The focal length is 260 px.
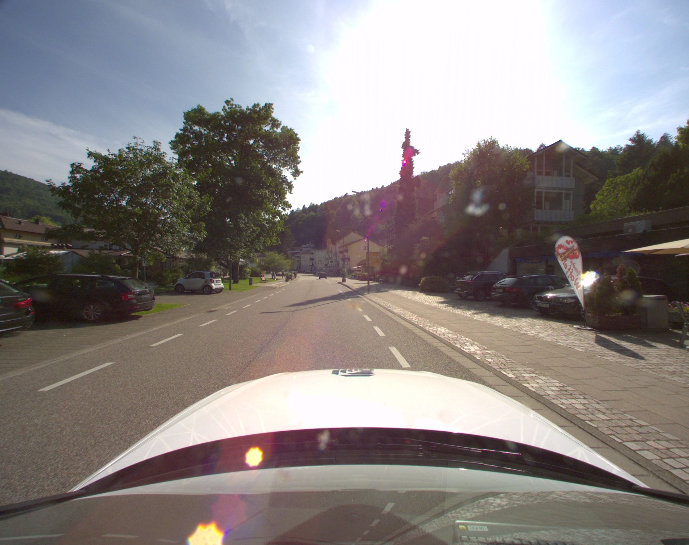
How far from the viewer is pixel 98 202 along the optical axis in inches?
334

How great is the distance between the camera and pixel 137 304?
8266 mm

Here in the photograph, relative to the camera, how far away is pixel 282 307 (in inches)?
463

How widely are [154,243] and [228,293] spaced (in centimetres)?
774

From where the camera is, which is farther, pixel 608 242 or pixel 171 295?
pixel 171 295

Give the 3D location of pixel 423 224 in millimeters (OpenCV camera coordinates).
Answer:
(8305, -5146, 28827)

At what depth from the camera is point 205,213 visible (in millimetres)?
10803

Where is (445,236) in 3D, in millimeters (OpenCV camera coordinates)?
(9239, -3262, 24675)

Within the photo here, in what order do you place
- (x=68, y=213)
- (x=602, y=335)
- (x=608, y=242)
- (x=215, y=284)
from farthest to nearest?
(x=215, y=284), (x=608, y=242), (x=68, y=213), (x=602, y=335)

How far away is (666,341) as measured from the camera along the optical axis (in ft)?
18.4

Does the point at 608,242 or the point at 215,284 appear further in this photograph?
the point at 215,284

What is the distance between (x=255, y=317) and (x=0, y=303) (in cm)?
546

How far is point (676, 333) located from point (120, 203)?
55.6 ft

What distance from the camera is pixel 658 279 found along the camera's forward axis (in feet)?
27.6

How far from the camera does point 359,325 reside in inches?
293

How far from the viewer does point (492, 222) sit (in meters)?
23.2

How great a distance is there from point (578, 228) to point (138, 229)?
2362 cm

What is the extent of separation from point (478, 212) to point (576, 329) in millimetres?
18120

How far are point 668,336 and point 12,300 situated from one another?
14427 millimetres

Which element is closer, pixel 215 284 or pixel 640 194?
pixel 215 284

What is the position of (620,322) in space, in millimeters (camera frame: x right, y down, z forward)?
(7192, 1343, 6851)

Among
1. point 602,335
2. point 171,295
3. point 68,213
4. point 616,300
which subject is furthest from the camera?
point 171,295

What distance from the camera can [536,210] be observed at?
24.6 meters
